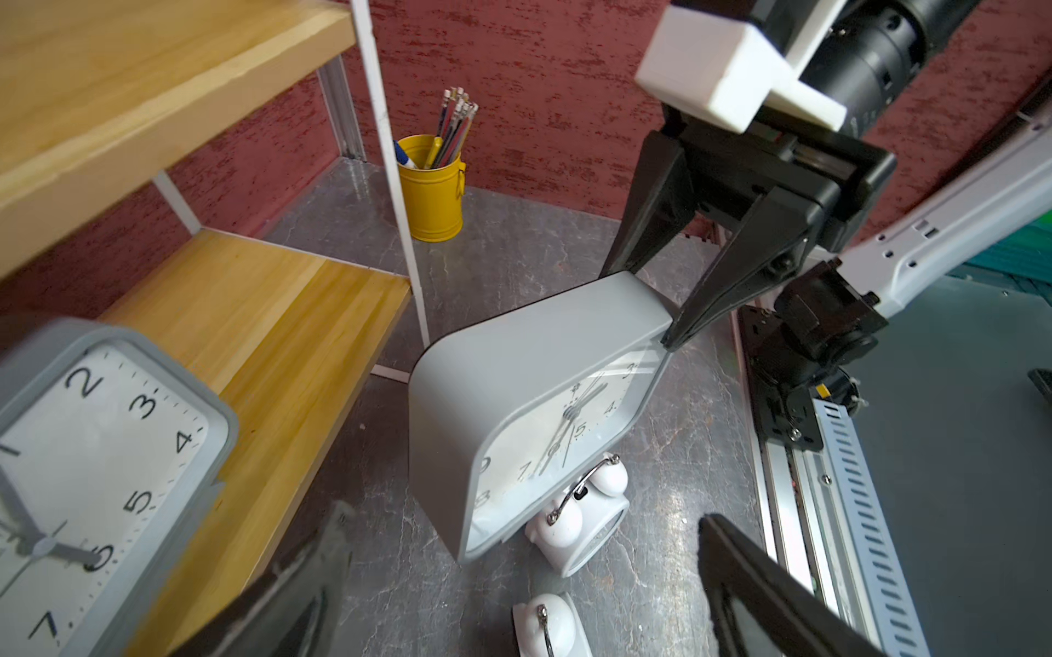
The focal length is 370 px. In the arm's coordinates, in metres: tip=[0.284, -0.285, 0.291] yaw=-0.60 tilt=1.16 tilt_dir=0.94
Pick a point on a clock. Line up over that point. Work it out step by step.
Clock: at (118, 432)
Going straight down, the gripper lands at: (500, 617)
Error right in the image ≈ -0.177 m
Error up in the image ≈ 0.050 m
Image right, in the arm's axes = (cos(yaw), sin(yaw)) = (cos(-0.60), sin(-0.60)) = (0.825, -0.565)
Image up, in the arm's axes = (-sin(yaw), cos(yaw)) = (0.565, 0.825)
Move = error right * image right + error up * image up = -0.177 * (0.825, -0.565) + 0.050 * (0.565, 0.825) = (-0.118, 0.141) m
New position = tip + move = (0.284, -0.285) + (-0.118, 0.141) = (0.166, -0.144) m
Length of the move = sqrt((-0.118)^2 + 0.141^2) = 0.184 m
Already lined up (within 0.02 m)? 0.184 >= 0.02, so no
